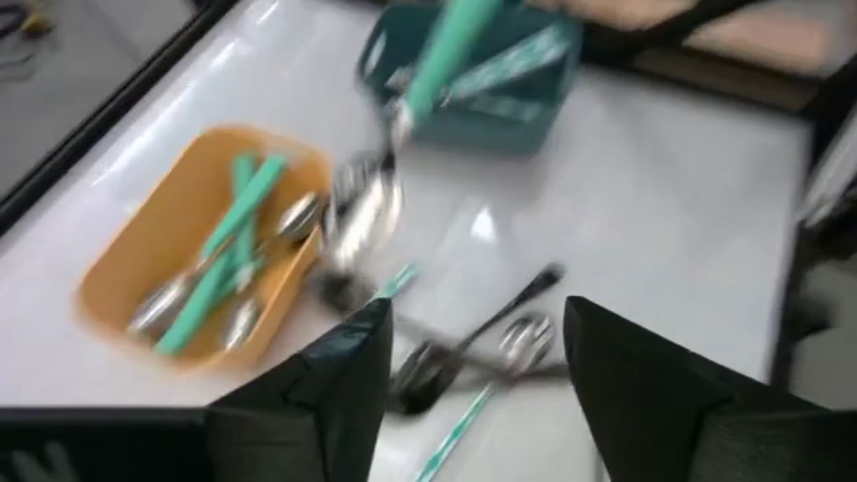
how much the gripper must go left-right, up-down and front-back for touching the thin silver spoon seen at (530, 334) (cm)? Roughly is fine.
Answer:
Right: 7 cm / down: 14 cm / forward: 22 cm
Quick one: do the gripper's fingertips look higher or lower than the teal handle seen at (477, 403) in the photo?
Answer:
Higher
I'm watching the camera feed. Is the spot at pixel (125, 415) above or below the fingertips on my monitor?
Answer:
Below
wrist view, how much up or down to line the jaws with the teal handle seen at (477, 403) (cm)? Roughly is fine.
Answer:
Down: 18 cm
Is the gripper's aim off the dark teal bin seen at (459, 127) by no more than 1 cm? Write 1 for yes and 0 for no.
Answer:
0
